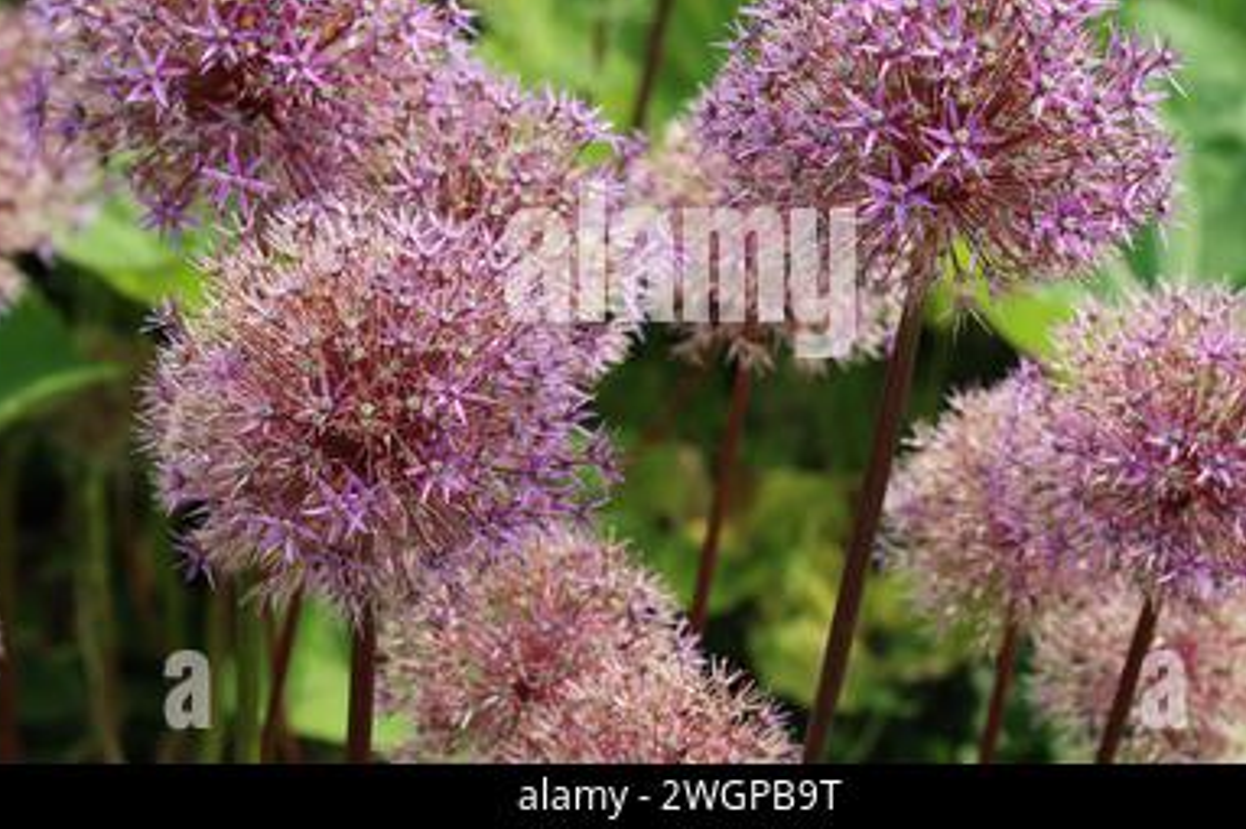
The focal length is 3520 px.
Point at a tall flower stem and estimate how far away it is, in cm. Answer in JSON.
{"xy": [866, 528], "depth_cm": 79.6}
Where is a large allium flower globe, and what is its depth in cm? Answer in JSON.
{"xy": [948, 95], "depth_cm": 76.9}
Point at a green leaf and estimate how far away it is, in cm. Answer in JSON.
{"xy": [21, 372], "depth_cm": 126.3}
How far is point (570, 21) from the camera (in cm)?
161.0
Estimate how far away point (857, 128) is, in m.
0.77
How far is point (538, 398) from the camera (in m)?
0.78
